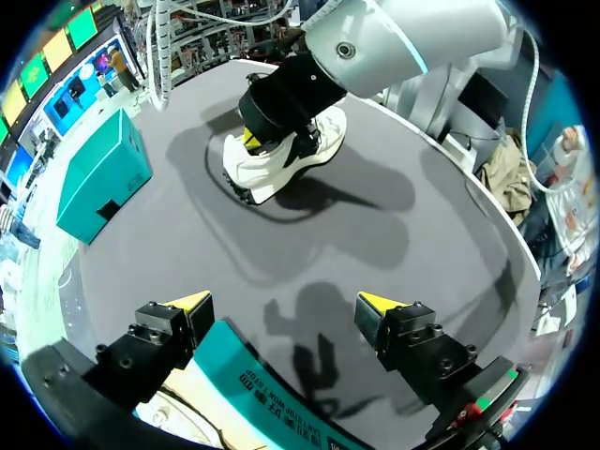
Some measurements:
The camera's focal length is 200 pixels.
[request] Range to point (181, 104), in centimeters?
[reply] ~57.5 centimeters.
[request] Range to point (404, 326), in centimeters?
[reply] ~6.4 centimeters.
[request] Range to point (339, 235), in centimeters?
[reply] ~31.7 centimeters.
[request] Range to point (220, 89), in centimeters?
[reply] ~58.9 centimeters.
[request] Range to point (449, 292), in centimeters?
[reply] ~25.7 centimeters.
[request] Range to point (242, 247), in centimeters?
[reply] ~31.7 centimeters.
